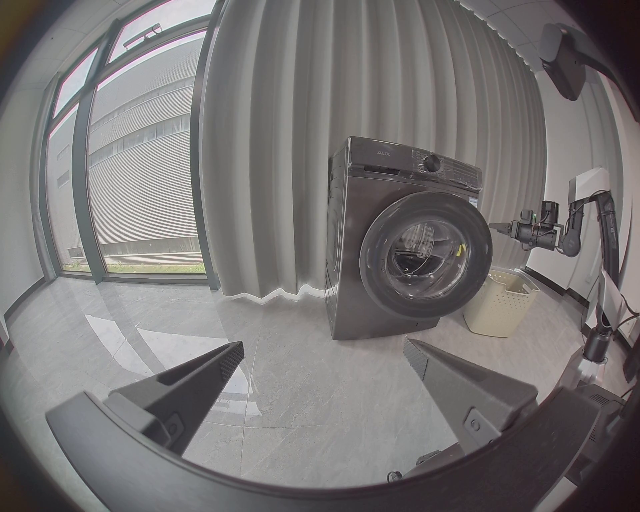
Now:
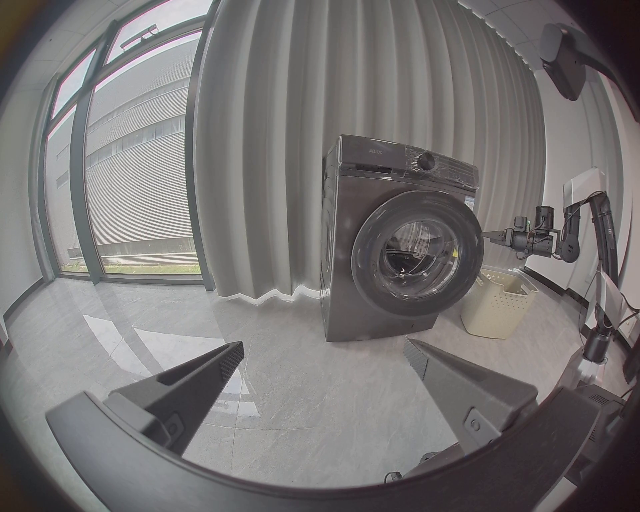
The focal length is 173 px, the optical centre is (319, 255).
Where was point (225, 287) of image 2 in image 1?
[230, 287]
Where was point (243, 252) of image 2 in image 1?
[249, 251]
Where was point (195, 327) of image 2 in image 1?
[200, 327]
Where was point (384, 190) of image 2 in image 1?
[390, 191]
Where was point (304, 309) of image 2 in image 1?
[309, 308]
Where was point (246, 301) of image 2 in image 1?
[251, 300]
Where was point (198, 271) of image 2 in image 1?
[202, 270]
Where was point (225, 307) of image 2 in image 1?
[230, 306]
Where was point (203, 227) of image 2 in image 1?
[209, 226]
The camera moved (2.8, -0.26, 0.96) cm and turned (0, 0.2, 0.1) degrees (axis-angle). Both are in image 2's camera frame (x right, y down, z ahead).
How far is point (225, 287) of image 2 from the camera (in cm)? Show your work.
In image 1: (230, 287)
Lens distortion: too large to triangulate
Depth by eye ≈ 100.4 cm
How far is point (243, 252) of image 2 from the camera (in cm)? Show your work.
In image 1: (249, 251)
Lens distortion: small
Without the rotation = (249, 251) rotated by (0, -0.2, -0.1) degrees = (248, 251)
Parallax in x = 248 - 243 = 5 px, too small to triangulate
Depth by eye ≈ 91.9 cm
